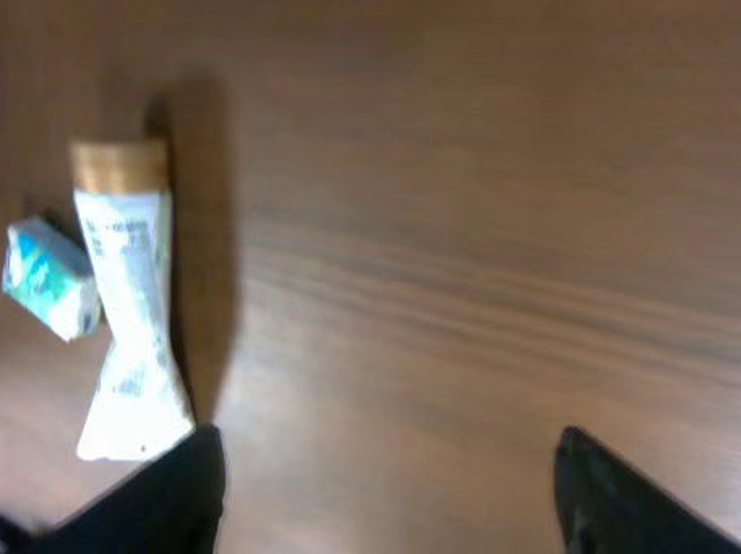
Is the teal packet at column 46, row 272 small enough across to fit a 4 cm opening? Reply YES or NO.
NO
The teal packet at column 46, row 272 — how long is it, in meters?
0.077
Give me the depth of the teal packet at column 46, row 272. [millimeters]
343
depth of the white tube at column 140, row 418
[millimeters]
331
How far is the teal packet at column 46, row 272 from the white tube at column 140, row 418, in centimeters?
11.5
